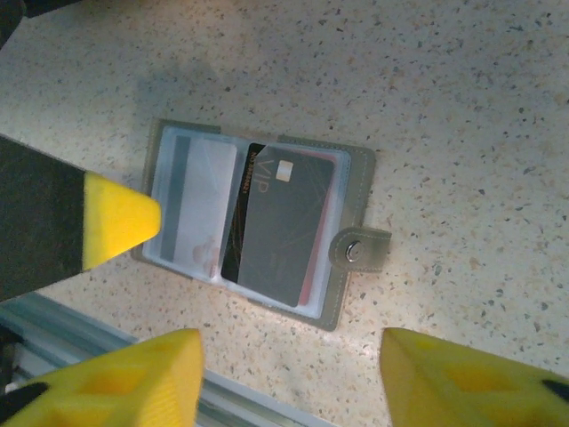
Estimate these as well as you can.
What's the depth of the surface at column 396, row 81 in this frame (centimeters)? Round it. 18
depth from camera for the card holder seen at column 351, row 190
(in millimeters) 186
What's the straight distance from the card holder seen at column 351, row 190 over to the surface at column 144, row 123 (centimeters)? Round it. 17
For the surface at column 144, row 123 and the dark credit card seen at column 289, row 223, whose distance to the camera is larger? surface at column 144, row 123
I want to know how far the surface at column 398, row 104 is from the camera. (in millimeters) 181
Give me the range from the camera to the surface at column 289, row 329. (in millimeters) 211
